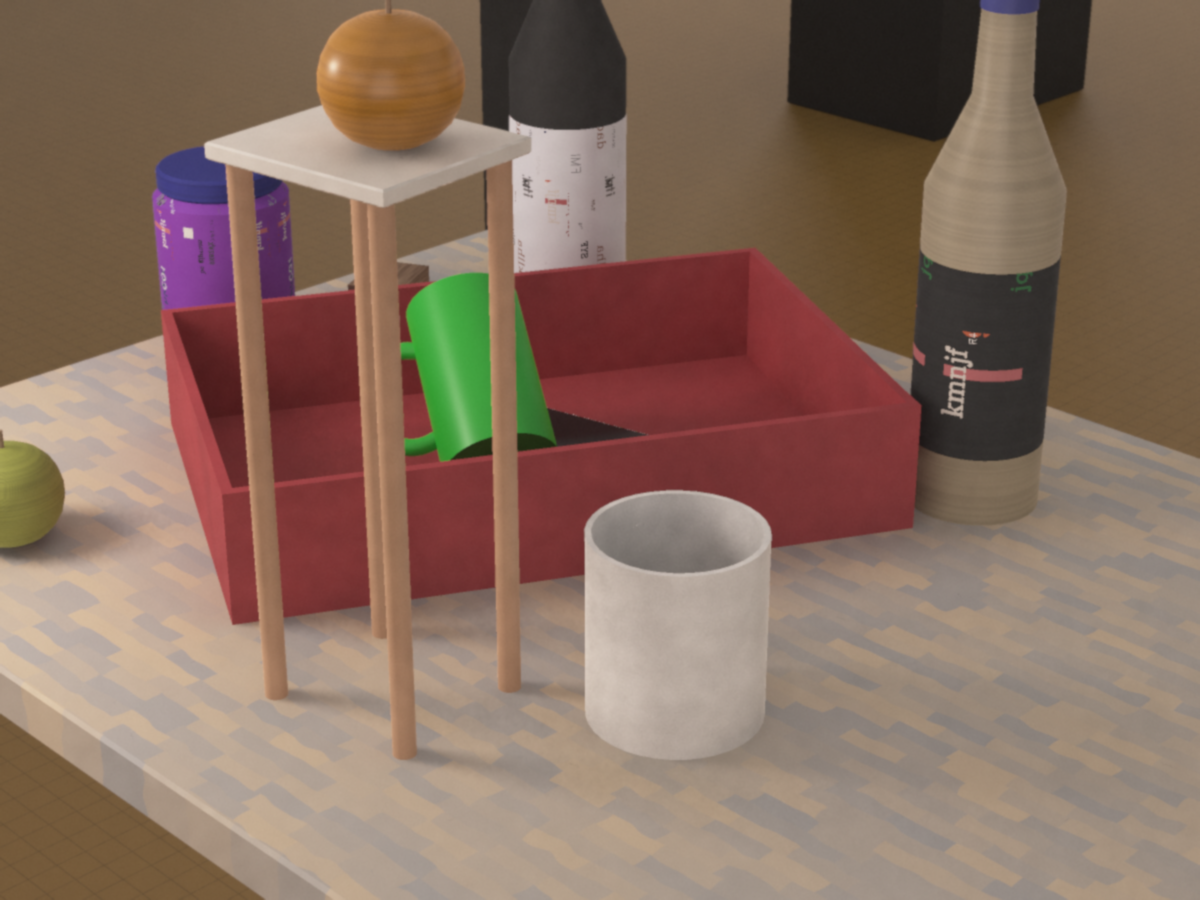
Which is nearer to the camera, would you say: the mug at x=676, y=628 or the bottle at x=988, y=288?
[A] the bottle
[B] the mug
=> B
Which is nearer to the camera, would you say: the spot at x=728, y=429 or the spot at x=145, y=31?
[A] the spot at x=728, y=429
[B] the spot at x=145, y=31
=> A
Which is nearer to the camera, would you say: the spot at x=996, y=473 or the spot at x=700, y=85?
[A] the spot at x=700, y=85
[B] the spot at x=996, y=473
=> B
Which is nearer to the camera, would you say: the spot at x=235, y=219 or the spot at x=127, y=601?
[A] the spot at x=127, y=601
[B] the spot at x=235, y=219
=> B
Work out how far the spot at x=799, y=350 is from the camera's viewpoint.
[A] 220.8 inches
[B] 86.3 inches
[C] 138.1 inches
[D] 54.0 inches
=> D
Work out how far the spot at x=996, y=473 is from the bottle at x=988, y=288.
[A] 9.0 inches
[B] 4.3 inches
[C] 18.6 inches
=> B
